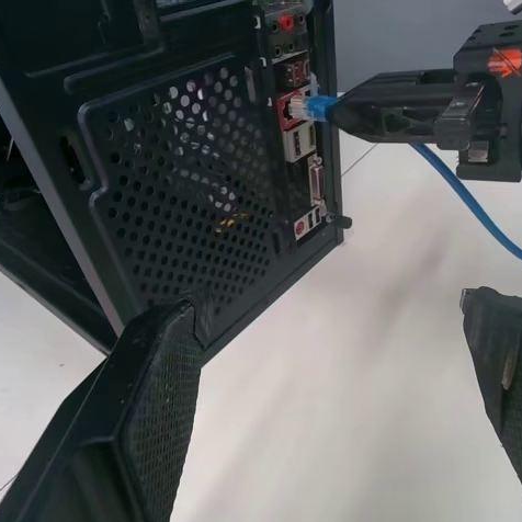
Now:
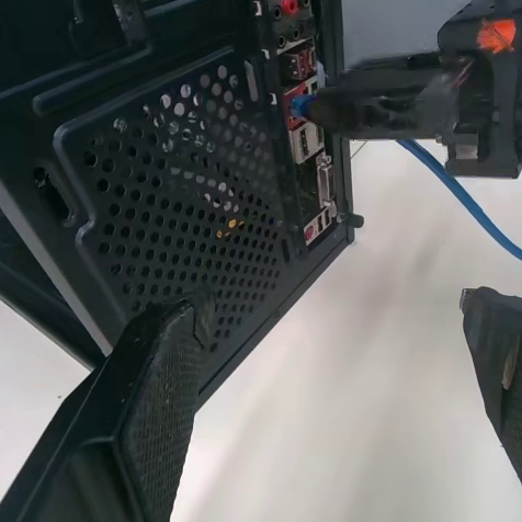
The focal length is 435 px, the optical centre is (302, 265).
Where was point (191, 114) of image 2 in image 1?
[195, 106]
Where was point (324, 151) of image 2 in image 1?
[315, 153]
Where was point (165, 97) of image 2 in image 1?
[173, 88]
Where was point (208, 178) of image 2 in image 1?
[208, 164]
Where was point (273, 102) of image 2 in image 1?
[269, 104]
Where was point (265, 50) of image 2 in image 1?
[263, 59]
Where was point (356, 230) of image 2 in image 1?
[345, 231]
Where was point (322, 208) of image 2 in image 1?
[313, 207]
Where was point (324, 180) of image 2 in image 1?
[314, 179]
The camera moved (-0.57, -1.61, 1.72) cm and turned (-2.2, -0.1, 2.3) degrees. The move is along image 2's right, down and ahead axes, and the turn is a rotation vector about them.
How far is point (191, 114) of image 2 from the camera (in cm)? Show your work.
Same point in image 1: (195, 106)
Lens distortion: small
With the camera's turn undone = (195, 106) rotated by (2.2, 0.1, -2.3) degrees = (188, 91)
Disparity in y = 91 − 114 = -23 px
Pixels from centre = 91 − 265 = -174 px
Depth = (focal length × move down − pixels from centre × move ahead) ÷ disparity = (435 × (-1.61) − (-174) × 1.72) ÷ (-23) = (-700.35 − (-299.28)) ÷ (-23) = -401.07 ÷ (-23) = 17.4 cm
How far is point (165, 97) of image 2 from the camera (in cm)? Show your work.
Same point in image 1: (173, 88)
Lens distortion: small
With the camera's turn undone = (173, 88) rotated by (2.2, 0.1, -2.3) degrees = (164, 74)
Disparity in y = 74 − 97 = -23 px
Pixels from centre = 74 − 265 = -191 px
Depth = (focal length × move down − pixels from centre × move ahead) ÷ disparity = (435 × (-1.61) − (-191) × 1.72) ÷ (-23) = (-700.35 − (-328.52)) ÷ (-23) = -371.83 ÷ (-23) = 16.2 cm
